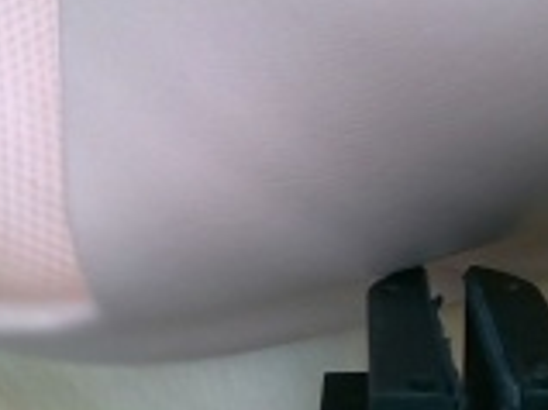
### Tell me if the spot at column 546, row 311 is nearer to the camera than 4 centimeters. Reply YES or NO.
NO

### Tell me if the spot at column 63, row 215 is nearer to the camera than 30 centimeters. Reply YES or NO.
YES

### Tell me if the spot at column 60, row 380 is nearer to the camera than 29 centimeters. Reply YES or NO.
YES

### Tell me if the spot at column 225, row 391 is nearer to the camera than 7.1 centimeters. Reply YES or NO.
NO

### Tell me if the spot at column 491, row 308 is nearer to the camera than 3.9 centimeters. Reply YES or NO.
NO

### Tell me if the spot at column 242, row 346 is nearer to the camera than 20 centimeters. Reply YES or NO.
YES

